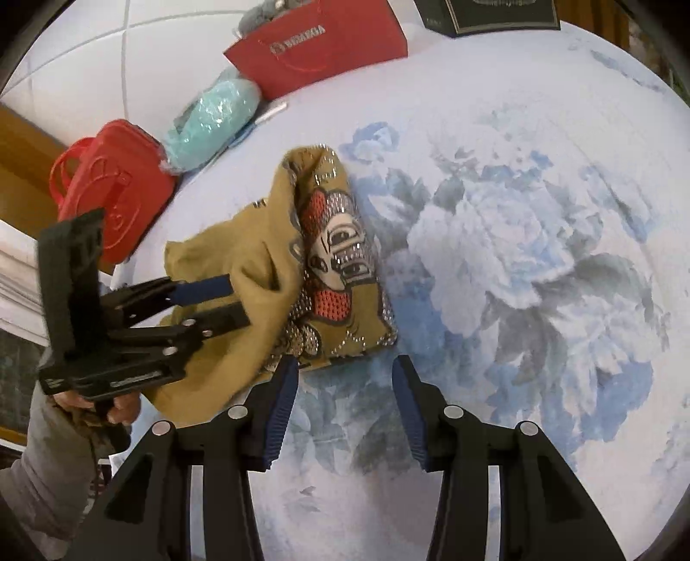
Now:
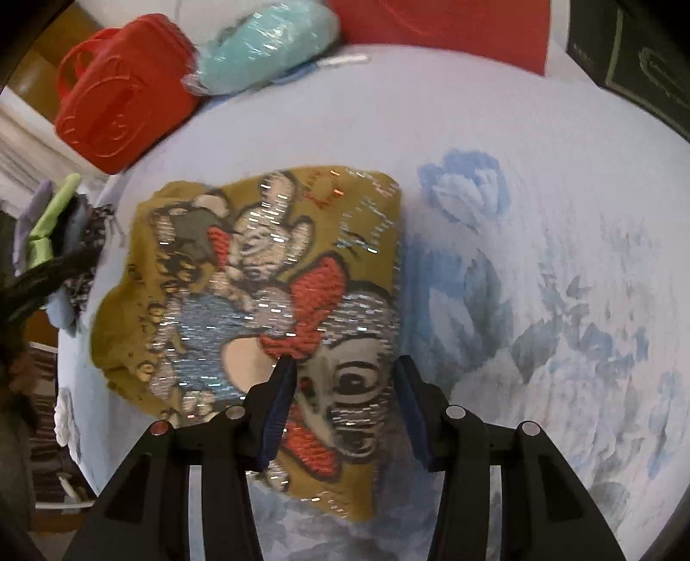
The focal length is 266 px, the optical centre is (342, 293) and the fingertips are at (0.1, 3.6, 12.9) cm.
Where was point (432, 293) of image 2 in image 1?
[370, 197]
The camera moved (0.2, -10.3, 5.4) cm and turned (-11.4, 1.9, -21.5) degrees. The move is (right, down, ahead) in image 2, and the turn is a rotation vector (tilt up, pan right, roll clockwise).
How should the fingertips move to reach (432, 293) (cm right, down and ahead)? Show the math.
Same point in image 1: (370, 197)
Lens distortion: small
Corrected for the turn = (370, 197) rotated by (11.4, -1.9, 21.5) degrees = (410, 151)
Shift in y = 151 - 293 = -142 px
Pixels from centre = 151 - 293 = -142 px
Depth = (focal length · move down - pixels from centre · move ahead) / shift = (266 · (-10.3) - (-142) · 5.4) / (-142) = (-2739.8 - (-766.8)) / (-142) = -1973 / (-142) = 13.9 cm
Right of the camera ≈ 4.9 cm
Down from the camera ≈ 0.0 cm
From the fingertips = (right, down, depth) - fingertips = (4.9, 0.0, 13.9) - (0.1, 3.6, 12.9) = (4.8, -3.6, 1.0) cm
Between the fingers? no
